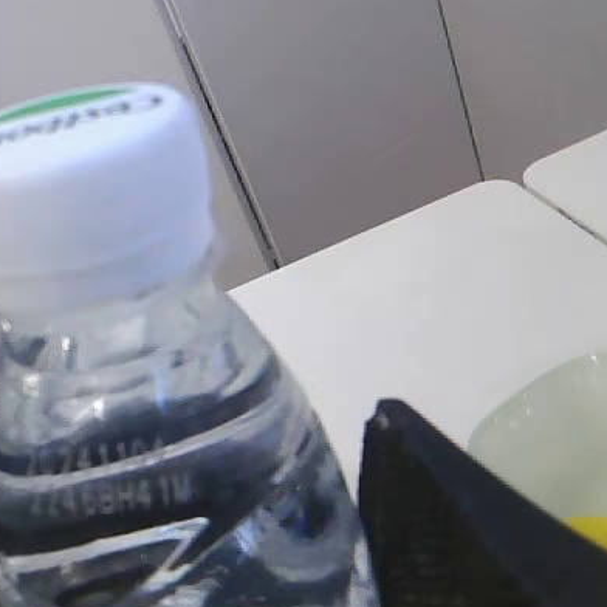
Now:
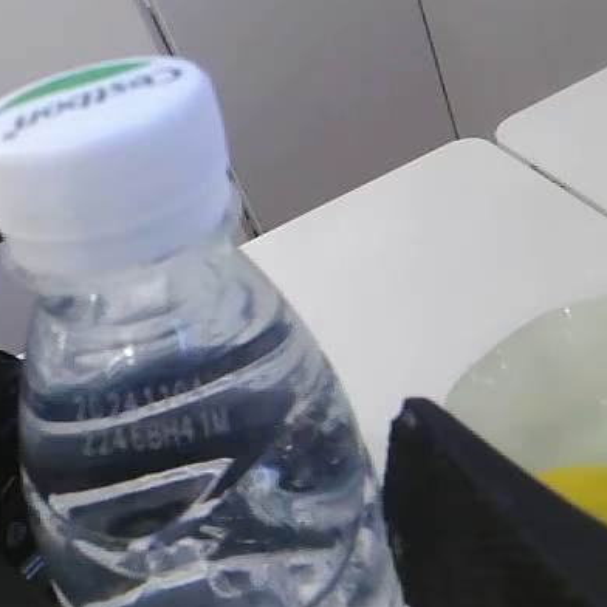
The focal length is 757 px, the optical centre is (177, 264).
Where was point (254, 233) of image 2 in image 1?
[275, 265]
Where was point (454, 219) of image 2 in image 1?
[479, 259]
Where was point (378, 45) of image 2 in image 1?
[406, 84]
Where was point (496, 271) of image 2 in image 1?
[521, 314]
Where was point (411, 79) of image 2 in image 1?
[437, 119]
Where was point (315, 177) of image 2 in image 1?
[336, 211]
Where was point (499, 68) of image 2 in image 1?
[526, 112]
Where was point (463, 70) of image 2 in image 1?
[490, 112]
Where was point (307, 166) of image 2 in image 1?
[329, 200]
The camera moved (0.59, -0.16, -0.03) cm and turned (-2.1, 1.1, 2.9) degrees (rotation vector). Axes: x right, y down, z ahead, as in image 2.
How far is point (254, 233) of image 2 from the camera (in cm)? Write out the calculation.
Match in image 1: (275, 265)
Lens distortion: small
Without the rotation = (275, 265) rotated by (2.1, -1.1, -2.9) degrees = (260, 233)
Shift in x = 260 − 254 = 6 px, too small to triangulate
Depth ≈ 148.2 cm
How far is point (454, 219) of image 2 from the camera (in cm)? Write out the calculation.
Match in image 1: (479, 259)
Lens distortion: small
Without the rotation = (479, 259) rotated by (2.1, -1.1, -2.9) degrees = (461, 217)
Shift in x = 461 − 454 = 7 px, too small to triangulate
Depth ≈ 67.6 cm
